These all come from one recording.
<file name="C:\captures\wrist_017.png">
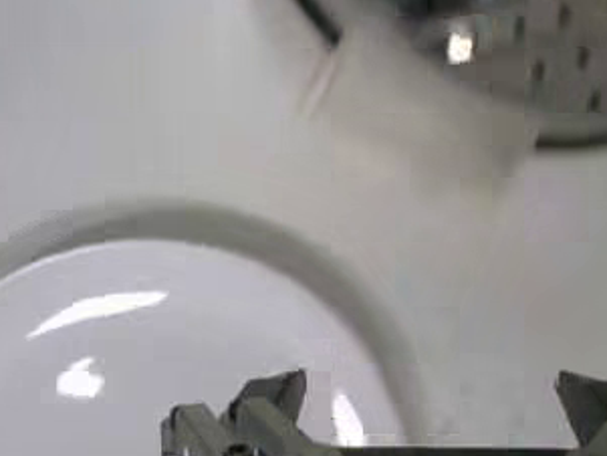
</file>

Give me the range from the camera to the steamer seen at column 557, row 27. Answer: 12.1 inches
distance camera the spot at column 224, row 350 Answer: 16.9 inches
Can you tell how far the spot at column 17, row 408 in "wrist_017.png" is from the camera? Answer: 16.5 inches
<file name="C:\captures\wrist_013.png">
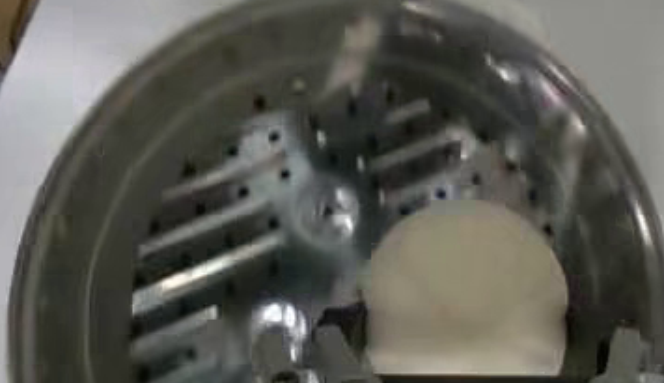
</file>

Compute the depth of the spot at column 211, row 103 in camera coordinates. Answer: 14.2 inches
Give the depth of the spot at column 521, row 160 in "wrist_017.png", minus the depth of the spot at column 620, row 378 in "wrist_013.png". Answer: 12.0 inches
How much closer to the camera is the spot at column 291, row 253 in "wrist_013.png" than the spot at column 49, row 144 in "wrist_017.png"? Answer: 3.2 inches
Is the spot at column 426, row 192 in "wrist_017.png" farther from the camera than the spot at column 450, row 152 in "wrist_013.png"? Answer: Yes
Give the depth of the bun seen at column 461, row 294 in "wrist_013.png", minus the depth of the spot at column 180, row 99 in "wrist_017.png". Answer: -8.7 inches
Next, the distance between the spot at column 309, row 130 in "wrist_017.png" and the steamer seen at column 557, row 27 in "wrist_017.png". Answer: 7.2 inches
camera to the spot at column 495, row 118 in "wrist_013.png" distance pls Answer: 14.3 inches
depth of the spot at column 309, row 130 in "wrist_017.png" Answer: 17.4 inches
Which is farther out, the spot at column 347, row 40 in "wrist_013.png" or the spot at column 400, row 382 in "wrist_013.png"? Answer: The spot at column 347, row 40 in "wrist_013.png"
